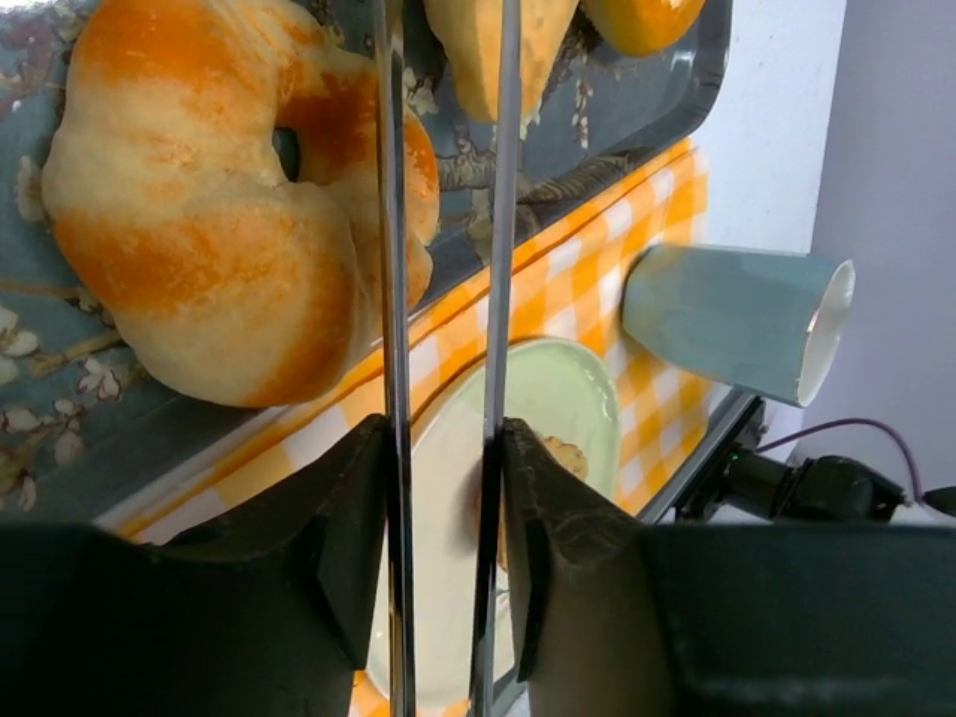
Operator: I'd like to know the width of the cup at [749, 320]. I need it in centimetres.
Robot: 7.4 cm.
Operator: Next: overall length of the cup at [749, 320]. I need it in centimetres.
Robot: 12.8 cm.
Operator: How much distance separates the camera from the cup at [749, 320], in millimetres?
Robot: 306 mm.
